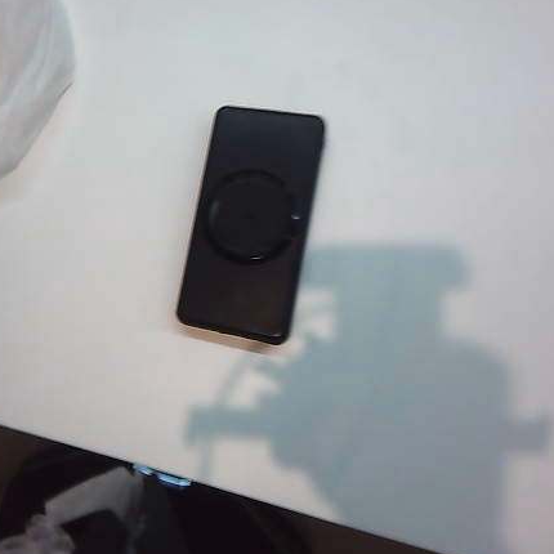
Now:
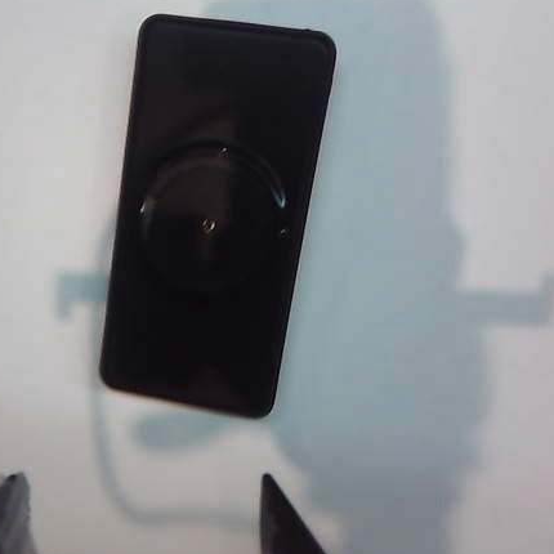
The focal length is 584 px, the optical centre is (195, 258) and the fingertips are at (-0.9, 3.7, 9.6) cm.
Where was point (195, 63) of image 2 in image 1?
[246, 129]
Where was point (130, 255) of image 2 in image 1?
[202, 234]
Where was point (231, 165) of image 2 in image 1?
[265, 182]
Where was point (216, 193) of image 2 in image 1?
[255, 196]
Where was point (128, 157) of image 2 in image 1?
[204, 179]
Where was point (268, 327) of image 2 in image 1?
[286, 280]
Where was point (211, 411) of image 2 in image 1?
[246, 341]
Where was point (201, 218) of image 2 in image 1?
[246, 211]
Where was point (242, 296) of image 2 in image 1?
[270, 259]
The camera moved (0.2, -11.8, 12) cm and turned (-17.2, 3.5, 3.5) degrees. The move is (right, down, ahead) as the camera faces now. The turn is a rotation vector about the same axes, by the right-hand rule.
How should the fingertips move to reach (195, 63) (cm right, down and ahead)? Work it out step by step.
In image 1: (246, 129)
Lens distortion: small
Corrected for the turn = (246, 129) rotated by (17.2, -3.5, -3.5) degrees = (199, -76)
Disparity in y = -76 - 63 = -139 px
Pixels from centre = -76 - 258 = -334 px
Depth = (focal length * move down - pixels from centre * move ahead) / disparity = (584 * (-11.8) - (-334) * 12) / (-139) = (-6891.2 - (-4008)) / (-139) = -2883.2 / (-139) = 20.7 cm
Right of the camera = (x - centre x) * depth / focal length = (195 - 195) * 20.7 / 584 = 0.0 cm
Down from the camera = (y - centre y) * depth / focal length = (63 - 258) * 20.7 / 584 = -6.9 cm
Offset = (right, down, depth) - fingertips = (0.0, -6.9, 20.7) - (-0.9, 3.7, 9.6) = (0.9, -10.6, 11.1) cm
If I closed now, would that point be between the fingertips? no
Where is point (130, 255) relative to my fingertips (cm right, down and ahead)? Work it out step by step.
In image 1: (202, 234)
Lens distortion: small
Corrected for the turn = (202, 234) rotated by (17.2, -3.5, -3.5) degrees = (158, 51)
Disparity in y = 51 - 255 = -204 px
Pixels from centre = 51 - 258 = -207 px
Depth = (focal length * move down - pixels from centre * move ahead) / disparity = (584 * (-11.8) - (-207) * 12) / (-204) = (-6891.2 - (-2484)) / (-204) = -4407.2 / (-204) = 21.6 cm
Right of the camera = (x - centre x) * depth / focal length = (130 - 195) * 21.6 / 584 = -2.4 cm
Down from the camera = (y - centre y) * depth / focal length = (255 - 258) * 21.6 / 584 = -0.1 cm
Offset = (right, down, depth) - fingertips = (-2.4, -0.1, 21.6) - (-0.9, 3.7, 9.6) = (-1.5, -3.8, 12.0) cm
If I closed now, would that point be between the fingertips? no
